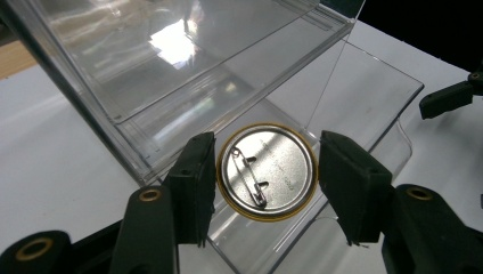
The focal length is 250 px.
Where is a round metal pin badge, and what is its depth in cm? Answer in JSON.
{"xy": [267, 174], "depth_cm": 9.0}
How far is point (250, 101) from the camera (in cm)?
9.7
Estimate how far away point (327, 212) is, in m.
0.202
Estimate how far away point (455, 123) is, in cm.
25.8
